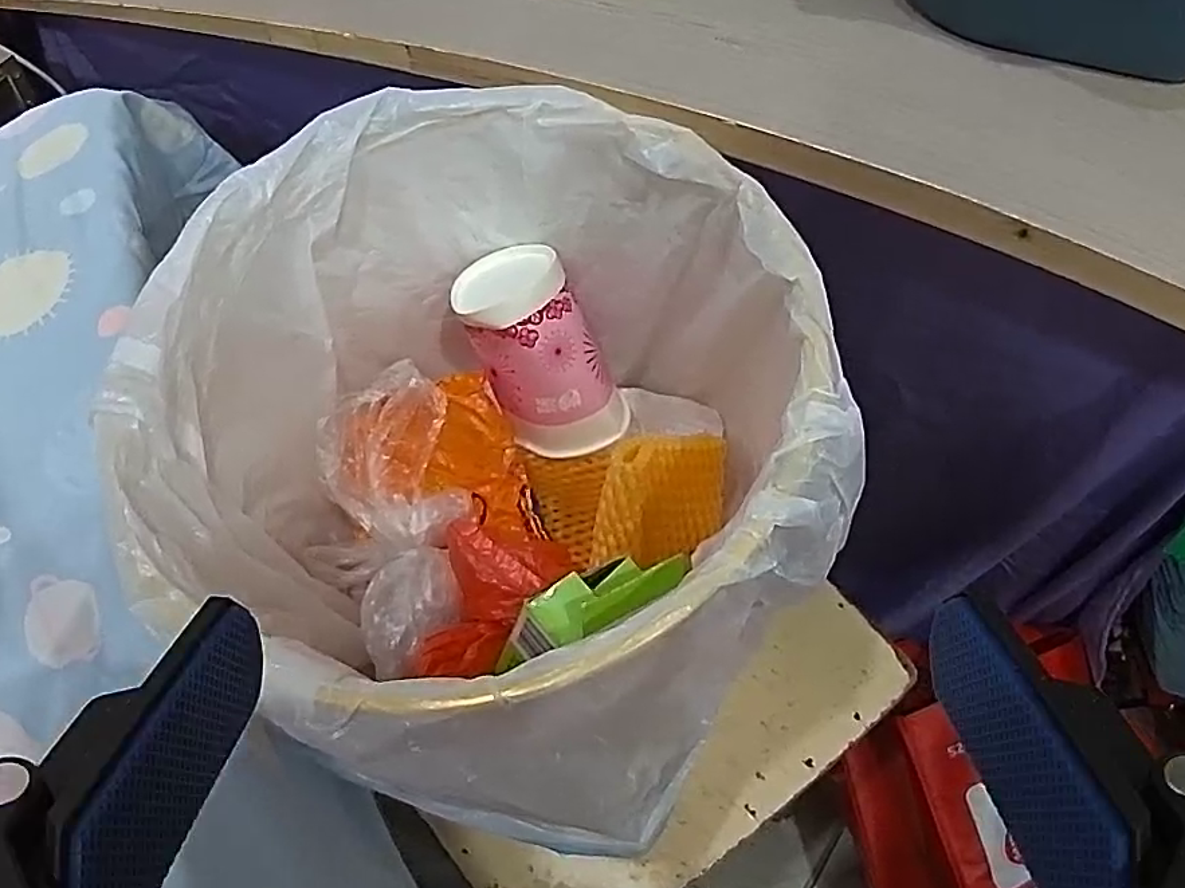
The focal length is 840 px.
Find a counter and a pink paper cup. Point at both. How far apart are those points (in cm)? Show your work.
Counter: pixel (729, 11), depth ≈ 35.1 cm
Pink paper cup: pixel (541, 360), depth ≈ 35.6 cm
Gap in the image plane ≈ 18.0 cm
Depth gap = 35.6 - 35.1 = 0.5 cm
Distance = sqrt(gap in the image plane^2 + depth gap^2) = sqrt(18.0^2 + 0.5^2) = 18.0 cm
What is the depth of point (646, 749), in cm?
25.2
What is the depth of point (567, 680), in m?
0.189
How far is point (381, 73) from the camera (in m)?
0.389
